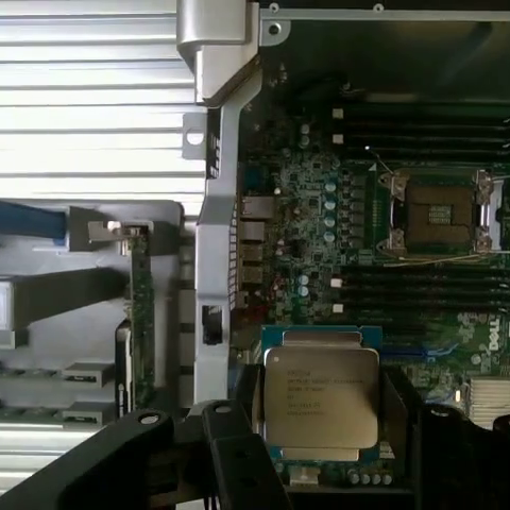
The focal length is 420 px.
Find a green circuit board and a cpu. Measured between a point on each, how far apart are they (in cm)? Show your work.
Green circuit board: at (493, 338), depth ≈ 35.2 cm
Cpu: at (321, 395), depth ≈ 13.5 cm
Difference in the image plane ≈ 16.6 cm
Depth difference = 35.2 − 13.5 = 21.7 cm
Total distance = √(difference in the image plane² + depth difference²) = √(16.6² + 21.7²) = 27.3 cm
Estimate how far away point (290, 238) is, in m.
0.356
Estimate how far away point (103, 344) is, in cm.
37.4
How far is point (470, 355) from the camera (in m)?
0.353
